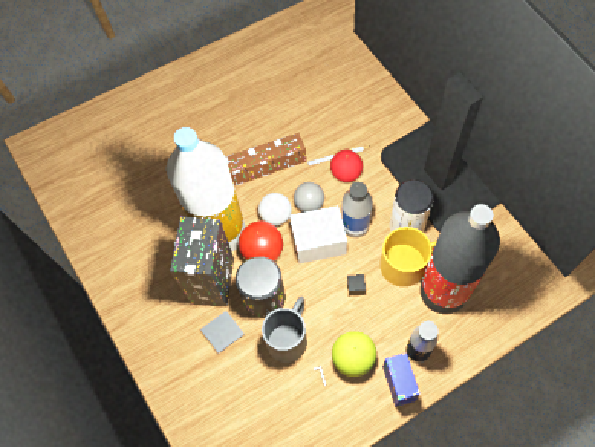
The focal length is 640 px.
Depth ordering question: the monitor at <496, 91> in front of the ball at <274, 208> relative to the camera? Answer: yes
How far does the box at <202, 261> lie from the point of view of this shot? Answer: about 0.996 meters
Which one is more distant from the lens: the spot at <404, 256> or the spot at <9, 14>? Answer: the spot at <9, 14>
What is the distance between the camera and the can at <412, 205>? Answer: about 1.063 meters
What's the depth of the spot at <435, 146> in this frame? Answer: about 1.126 meters
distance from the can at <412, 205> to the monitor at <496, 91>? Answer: about 0.235 meters
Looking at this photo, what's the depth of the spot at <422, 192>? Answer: about 1.073 meters
